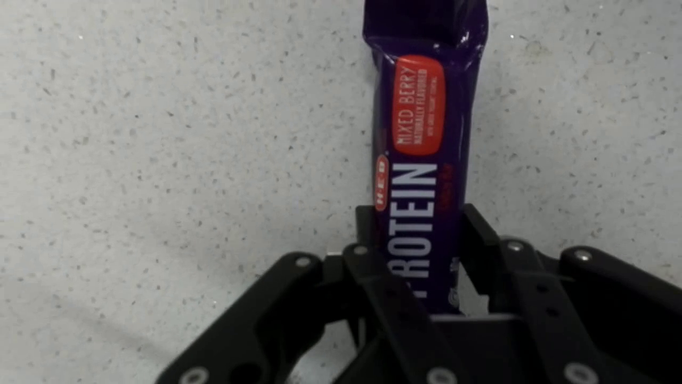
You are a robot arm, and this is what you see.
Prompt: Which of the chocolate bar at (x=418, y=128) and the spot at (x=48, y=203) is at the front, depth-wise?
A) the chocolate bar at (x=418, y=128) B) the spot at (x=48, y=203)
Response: A

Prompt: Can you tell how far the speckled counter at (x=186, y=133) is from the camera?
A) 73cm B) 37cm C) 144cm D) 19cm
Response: D

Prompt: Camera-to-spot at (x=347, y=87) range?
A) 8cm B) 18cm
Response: B

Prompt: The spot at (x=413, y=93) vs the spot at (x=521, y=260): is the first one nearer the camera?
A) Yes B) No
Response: B

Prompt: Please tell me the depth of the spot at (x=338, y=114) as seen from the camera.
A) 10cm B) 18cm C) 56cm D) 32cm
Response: B

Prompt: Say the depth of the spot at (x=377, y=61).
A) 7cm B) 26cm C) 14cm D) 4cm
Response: C

